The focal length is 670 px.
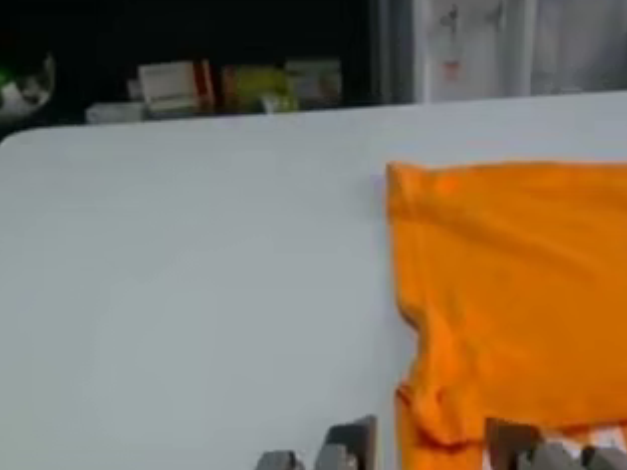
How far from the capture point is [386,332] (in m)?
0.341

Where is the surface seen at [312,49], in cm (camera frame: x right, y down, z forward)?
(0.4, -49.6, 183.4)

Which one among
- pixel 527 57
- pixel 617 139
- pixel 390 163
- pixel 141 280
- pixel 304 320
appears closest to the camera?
pixel 304 320

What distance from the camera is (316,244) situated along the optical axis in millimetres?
429

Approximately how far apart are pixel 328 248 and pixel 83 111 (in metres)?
1.525

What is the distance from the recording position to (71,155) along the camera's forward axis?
59.5cm

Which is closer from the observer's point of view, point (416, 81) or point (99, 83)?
point (416, 81)

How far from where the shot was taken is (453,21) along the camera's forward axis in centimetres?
150.4

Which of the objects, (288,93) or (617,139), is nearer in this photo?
(617,139)

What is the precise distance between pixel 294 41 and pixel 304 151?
1.331 m

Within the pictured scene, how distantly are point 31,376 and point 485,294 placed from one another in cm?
23.5

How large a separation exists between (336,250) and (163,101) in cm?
146.1

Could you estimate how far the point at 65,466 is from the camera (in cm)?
28.0

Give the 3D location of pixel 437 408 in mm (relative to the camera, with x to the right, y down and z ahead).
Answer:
(54, 75, 279)

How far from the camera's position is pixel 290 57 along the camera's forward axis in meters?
1.841

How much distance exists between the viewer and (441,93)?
159.3cm

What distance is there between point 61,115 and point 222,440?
1658 mm

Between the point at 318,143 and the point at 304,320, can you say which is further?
the point at 318,143

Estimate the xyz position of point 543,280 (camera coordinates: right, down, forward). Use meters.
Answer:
(0.133, 0.026, 0.369)

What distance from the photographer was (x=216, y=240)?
0.442 meters

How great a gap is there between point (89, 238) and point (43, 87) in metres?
1.508

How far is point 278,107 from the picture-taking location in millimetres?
1685

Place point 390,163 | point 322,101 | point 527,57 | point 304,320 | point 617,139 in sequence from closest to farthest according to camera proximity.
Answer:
point 304,320 < point 390,163 < point 617,139 < point 527,57 < point 322,101
